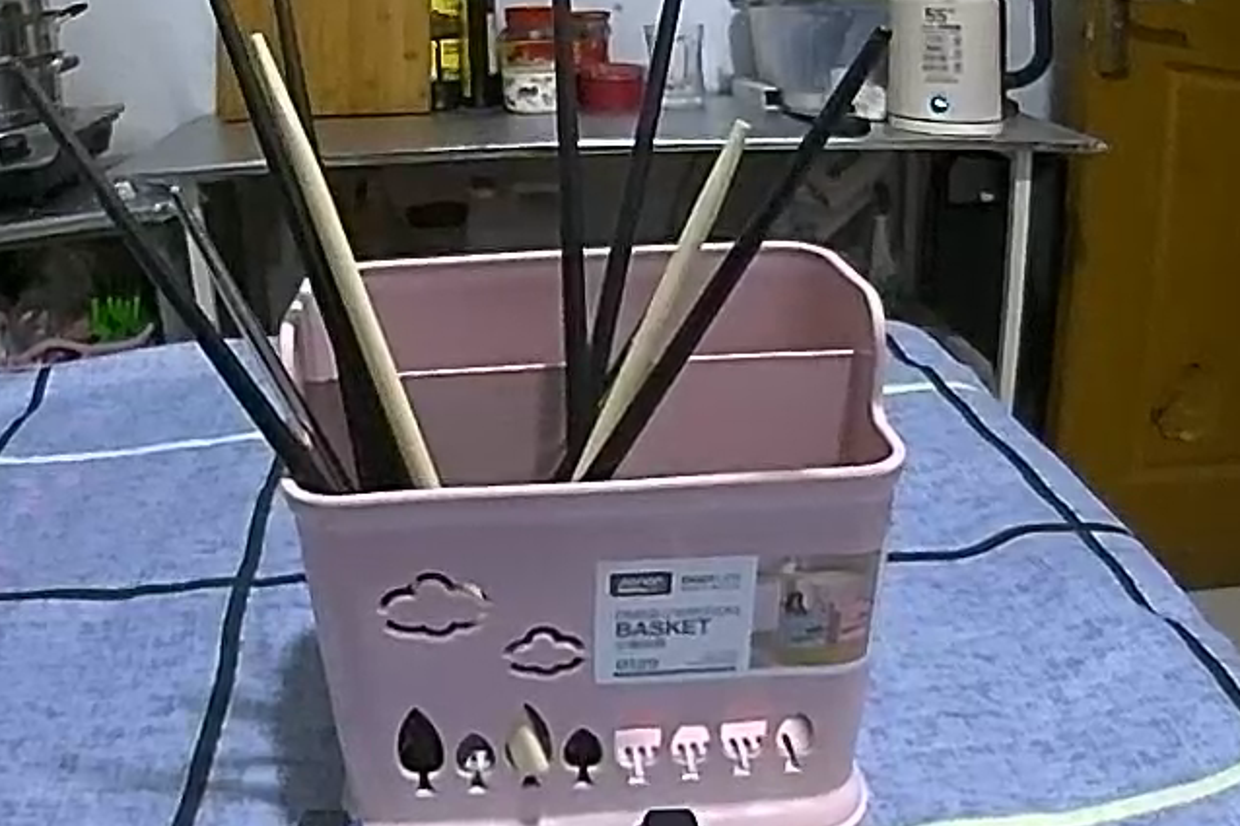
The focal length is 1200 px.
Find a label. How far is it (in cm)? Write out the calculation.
Location: (727, 620)
Endpoints: (594, 624), (871, 607)
Apparent span = √((871 − 594)² + (624 − 607)²) = 278 px
Actual span ≈ 6.8 cm
Distance = focal length × actual span / apparent span = 1200 × 6.8 / 278 = 29.4 cm
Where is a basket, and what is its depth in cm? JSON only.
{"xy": [593, 646], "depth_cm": 28.6}
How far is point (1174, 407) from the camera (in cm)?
152.1
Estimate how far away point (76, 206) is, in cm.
131.5
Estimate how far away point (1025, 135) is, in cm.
126.5
